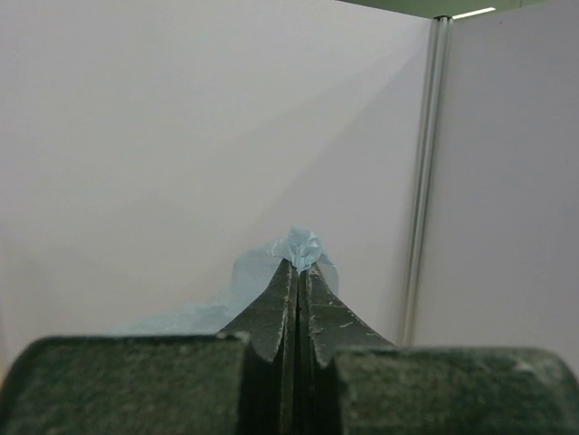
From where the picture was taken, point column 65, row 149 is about 57.1 cm away.
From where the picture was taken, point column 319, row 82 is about 73.6 cm away.
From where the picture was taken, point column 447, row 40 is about 82.7 cm away.
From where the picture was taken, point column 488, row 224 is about 78.6 cm away.
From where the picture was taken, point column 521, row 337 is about 74.4 cm away.
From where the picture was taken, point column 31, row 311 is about 60.6 cm away.
